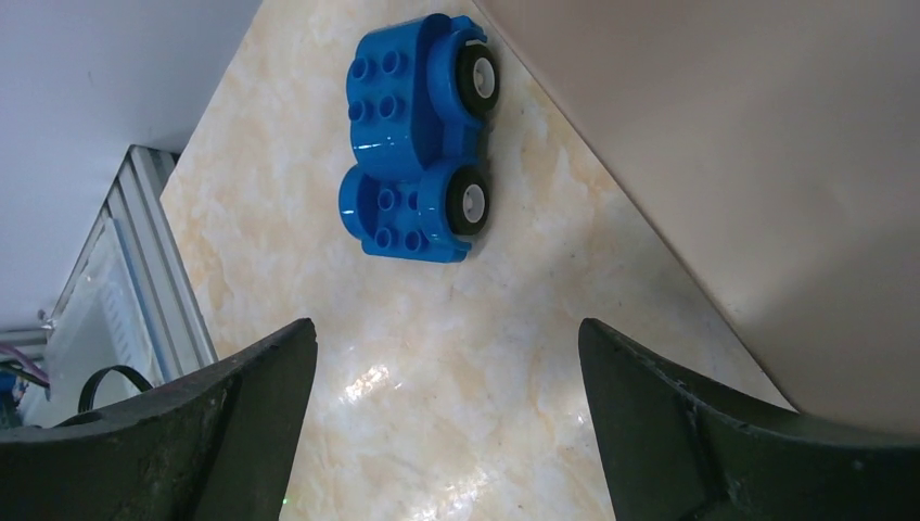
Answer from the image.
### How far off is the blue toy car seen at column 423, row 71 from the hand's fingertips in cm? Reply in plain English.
Close to 9.3cm.

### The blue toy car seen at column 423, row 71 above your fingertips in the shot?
Yes.

